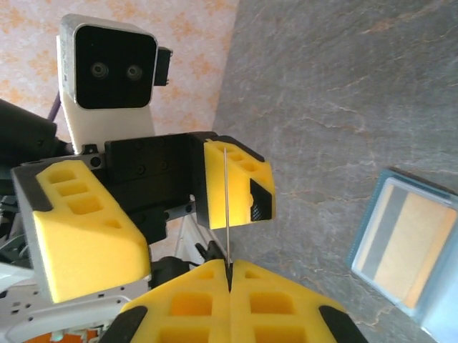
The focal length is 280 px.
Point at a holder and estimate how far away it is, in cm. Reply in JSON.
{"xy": [372, 236], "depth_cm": 24.9}
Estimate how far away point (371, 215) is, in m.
0.25
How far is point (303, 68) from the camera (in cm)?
37.1
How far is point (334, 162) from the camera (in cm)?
31.1
